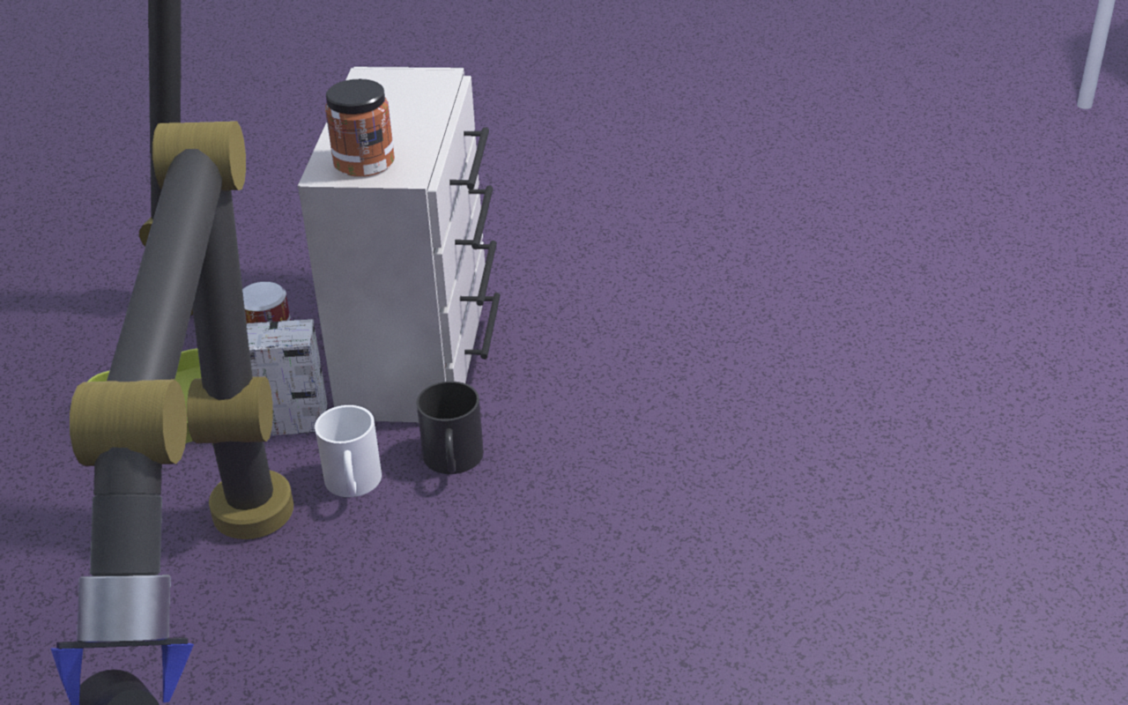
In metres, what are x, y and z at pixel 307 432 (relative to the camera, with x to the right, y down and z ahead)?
(-0.370, 0.115, 2.030)

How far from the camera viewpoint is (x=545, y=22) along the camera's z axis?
3140 millimetres

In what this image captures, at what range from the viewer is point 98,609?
4.322ft

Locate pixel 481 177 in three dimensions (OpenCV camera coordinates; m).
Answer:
(-0.152, -0.323, 2.601)

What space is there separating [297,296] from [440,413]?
1.478ft

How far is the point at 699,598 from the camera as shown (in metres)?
1.755

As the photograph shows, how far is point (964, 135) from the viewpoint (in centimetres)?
267.6

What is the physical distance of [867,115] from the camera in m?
2.751

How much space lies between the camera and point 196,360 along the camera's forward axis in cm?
215.2

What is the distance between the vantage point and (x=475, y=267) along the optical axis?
2.174 metres

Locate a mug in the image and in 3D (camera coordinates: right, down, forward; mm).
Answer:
(451, 435), at (-151, 112, 1890)

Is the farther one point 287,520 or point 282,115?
point 282,115

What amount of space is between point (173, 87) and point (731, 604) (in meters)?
1.073

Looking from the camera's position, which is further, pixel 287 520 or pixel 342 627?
pixel 287 520

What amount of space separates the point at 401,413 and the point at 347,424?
0.115m

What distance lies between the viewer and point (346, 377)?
6.575 ft

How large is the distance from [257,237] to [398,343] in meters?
0.614

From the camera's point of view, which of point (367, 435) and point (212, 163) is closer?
point (212, 163)

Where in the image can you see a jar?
(359, 127)
